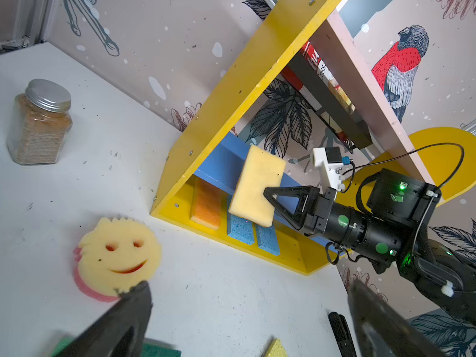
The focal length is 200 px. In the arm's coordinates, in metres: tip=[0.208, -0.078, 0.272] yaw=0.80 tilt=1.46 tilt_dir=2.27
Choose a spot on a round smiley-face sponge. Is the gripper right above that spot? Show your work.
Round smiley-face sponge: pixel (117, 252)
Where the gripper would land: below the image
Error right in the image ≈ -0.034 m
Error up in the image ≈ 0.124 m
Image right, in the arm's axes = (cos(yaw), sin(yaw)) = (cos(0.80), sin(0.80)) = (0.697, 0.717)
Image up, in the arm's axes = (-sin(yaw), cos(yaw)) = (-0.717, 0.697)
Move = error right × image right + error up × image up = -0.034 × (0.697, 0.717) + 0.124 × (-0.717, 0.697) = (-0.113, 0.062) m
Goal = tip + move = (0.208, -0.078) + (-0.113, 0.062) = (0.095, -0.016) m
Distance to move = √((-0.113)² + 0.062²) = 0.129 m
Lined up (within 0.02 m)? 0.129 ≥ 0.02, so no
